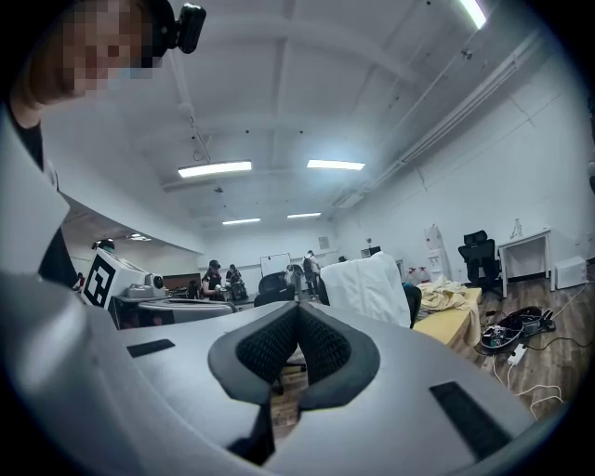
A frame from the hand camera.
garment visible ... yes
